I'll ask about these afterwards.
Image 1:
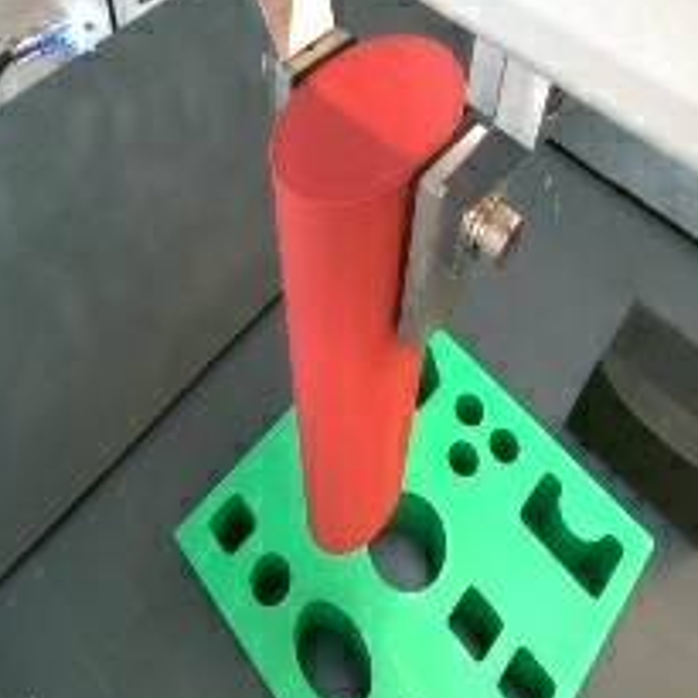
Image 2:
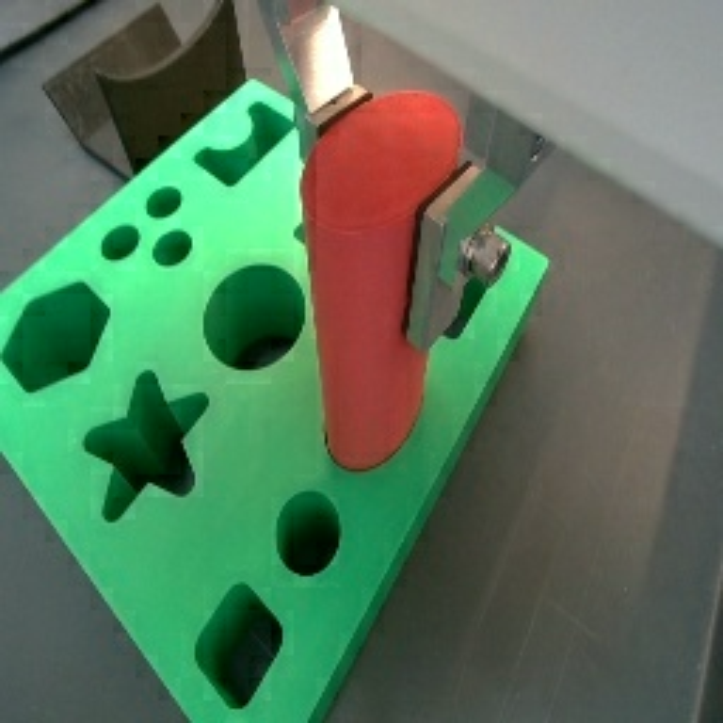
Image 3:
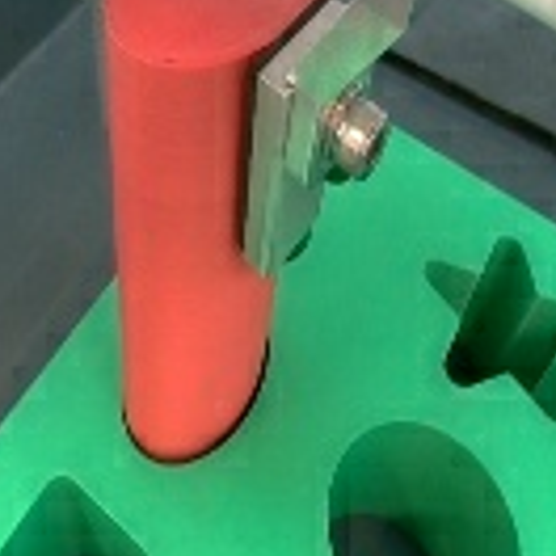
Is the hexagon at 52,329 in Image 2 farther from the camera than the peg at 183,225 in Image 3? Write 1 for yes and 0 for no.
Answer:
1
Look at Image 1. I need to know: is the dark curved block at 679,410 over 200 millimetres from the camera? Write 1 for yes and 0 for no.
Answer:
1
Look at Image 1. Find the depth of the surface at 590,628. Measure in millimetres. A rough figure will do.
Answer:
329 millimetres.
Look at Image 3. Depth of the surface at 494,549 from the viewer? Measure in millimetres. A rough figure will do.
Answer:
202 millimetres.
